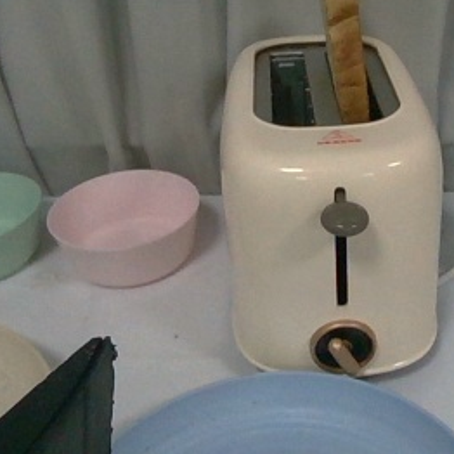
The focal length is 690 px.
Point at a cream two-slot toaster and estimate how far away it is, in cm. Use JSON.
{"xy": [333, 205], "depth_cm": 35.8}
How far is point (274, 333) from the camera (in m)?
0.420
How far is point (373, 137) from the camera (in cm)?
38.4
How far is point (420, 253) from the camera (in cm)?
39.8
